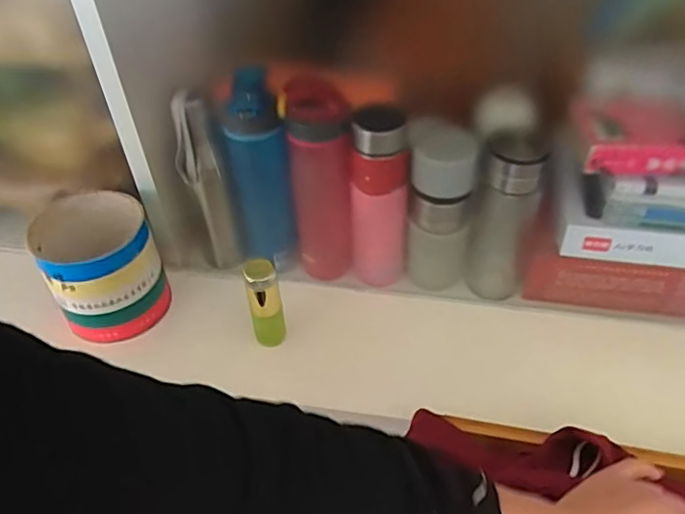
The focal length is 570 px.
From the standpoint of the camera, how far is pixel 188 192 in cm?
64.6

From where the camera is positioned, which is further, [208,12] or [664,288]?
[208,12]

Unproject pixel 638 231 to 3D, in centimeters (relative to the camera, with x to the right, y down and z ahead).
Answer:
(30.5, -2.6, 57.0)

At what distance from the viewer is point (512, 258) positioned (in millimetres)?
645

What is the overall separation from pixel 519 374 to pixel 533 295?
0.325 ft

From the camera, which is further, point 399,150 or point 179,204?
point 179,204

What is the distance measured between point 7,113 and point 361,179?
38.9 cm

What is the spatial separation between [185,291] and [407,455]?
43.2cm

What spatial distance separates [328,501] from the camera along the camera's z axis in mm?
343

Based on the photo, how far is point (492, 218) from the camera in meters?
0.619

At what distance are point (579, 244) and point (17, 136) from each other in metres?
0.629

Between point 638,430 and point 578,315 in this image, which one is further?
point 578,315

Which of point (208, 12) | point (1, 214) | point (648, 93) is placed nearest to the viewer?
point (648, 93)

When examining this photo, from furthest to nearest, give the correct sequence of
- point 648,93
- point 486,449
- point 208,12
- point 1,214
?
point 1,214 → point 208,12 → point 648,93 → point 486,449

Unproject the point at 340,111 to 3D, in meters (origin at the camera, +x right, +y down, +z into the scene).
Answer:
(-0.002, -0.143, 0.562)

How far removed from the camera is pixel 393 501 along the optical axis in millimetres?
343

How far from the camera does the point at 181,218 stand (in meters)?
0.684

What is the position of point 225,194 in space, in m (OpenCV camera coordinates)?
(-0.132, -0.070, 0.658)

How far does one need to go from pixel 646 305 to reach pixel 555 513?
0.342 meters

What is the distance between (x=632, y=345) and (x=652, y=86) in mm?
284

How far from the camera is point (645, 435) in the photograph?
57.2 centimetres

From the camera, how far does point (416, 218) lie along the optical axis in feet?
2.104

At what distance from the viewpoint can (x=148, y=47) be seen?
0.749 m
